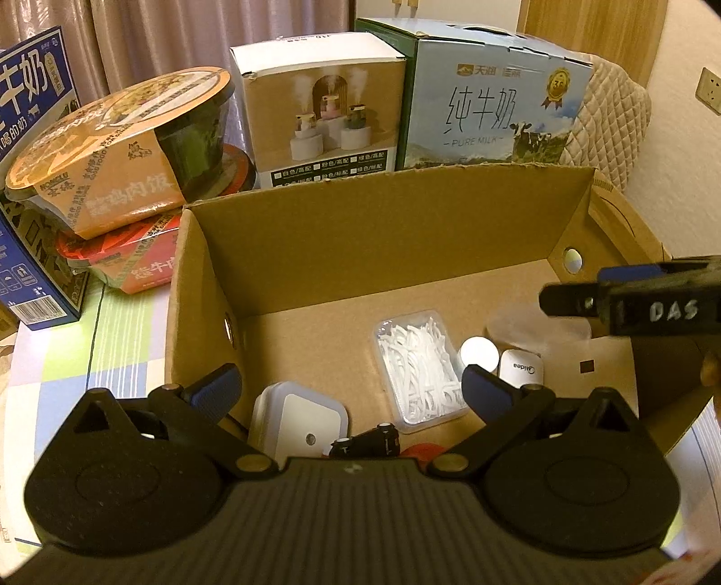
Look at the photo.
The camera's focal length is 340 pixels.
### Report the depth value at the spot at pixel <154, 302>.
28.9 cm.

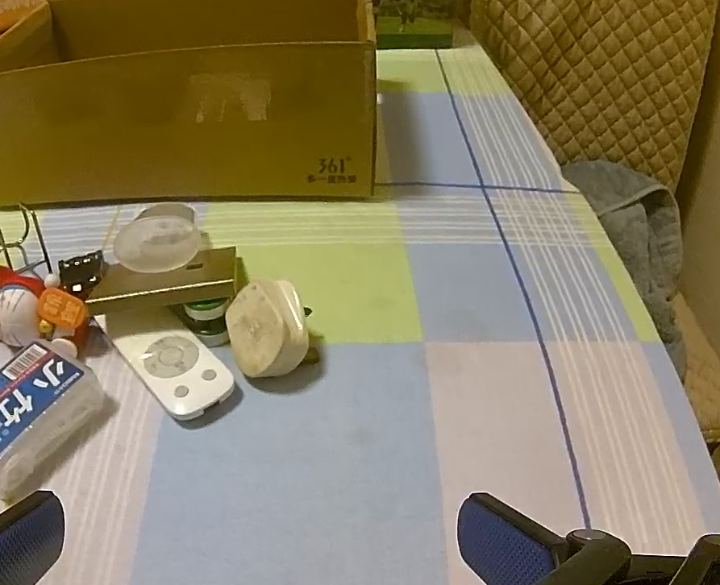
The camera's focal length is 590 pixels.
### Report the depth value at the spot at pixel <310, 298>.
38.3 cm.

